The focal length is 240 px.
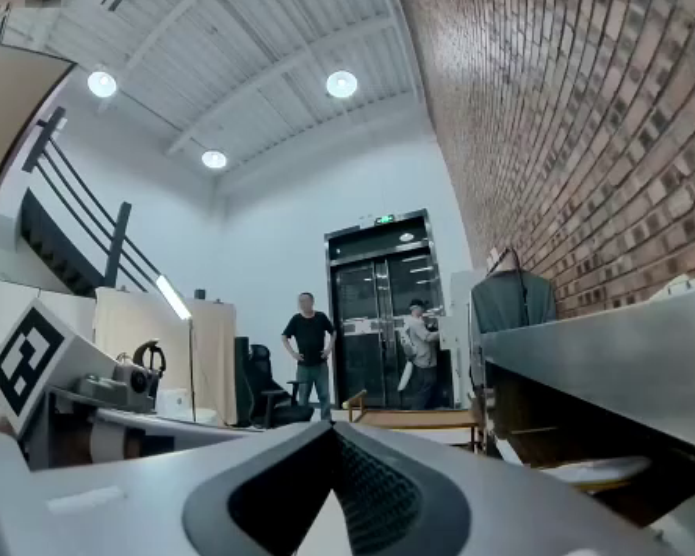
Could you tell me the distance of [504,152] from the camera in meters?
1.342

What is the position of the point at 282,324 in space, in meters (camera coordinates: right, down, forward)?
(-1.267, 0.903, 4.428)

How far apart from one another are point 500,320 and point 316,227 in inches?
157.42

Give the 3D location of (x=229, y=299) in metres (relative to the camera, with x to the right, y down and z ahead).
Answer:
(-2.702, 0.462, 5.040)

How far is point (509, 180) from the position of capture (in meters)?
1.399

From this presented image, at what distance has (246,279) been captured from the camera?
4.996 metres

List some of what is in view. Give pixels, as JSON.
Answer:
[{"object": "slipper", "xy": [595, 469]}]

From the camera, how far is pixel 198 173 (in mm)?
5289

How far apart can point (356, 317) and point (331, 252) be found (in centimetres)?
130.8

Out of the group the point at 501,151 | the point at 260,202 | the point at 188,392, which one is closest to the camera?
the point at 501,151

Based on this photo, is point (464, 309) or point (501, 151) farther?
point (464, 309)

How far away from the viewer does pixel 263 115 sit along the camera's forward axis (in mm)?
4438

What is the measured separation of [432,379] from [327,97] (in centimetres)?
559.2

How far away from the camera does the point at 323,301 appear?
4.249m

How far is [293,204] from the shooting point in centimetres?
497.1

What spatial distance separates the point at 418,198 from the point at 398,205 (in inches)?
15.06

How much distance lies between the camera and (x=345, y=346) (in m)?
4.074

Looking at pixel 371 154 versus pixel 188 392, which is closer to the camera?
pixel 188 392
